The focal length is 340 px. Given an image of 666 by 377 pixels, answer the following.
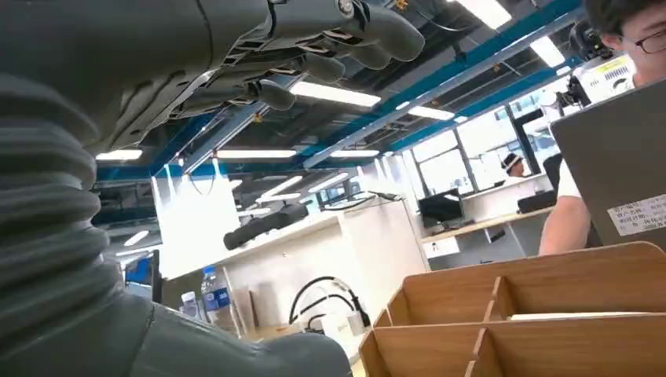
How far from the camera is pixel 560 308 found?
228mm

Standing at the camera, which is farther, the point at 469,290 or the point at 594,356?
the point at 469,290

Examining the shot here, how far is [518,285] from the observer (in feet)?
0.81

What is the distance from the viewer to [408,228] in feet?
2.20

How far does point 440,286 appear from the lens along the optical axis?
0.959 ft

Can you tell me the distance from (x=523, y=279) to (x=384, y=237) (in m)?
0.39

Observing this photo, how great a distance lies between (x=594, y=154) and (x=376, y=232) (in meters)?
0.38

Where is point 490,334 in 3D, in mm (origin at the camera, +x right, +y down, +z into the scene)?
(98, 94, 216)

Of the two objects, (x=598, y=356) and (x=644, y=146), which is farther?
(x=644, y=146)

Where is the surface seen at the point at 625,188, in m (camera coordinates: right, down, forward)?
(0.243, -0.002, 0.281)

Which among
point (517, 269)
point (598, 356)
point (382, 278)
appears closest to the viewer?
point (598, 356)

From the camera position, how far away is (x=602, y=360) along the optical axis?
17.7 cm

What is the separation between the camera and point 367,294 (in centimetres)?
57.3

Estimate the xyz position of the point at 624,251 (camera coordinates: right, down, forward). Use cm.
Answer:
(17.3, 3.7, 20.0)

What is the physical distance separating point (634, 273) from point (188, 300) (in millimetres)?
916

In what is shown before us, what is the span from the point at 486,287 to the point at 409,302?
78 mm

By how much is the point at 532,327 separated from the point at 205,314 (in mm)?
837

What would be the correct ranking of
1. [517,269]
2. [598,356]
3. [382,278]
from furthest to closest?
1. [382,278]
2. [517,269]
3. [598,356]

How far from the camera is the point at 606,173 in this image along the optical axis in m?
0.28

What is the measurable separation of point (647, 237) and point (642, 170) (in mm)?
63

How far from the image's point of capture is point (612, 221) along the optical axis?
0.970 feet

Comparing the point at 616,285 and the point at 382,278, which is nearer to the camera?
the point at 616,285

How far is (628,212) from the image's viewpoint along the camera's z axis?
11.30 inches
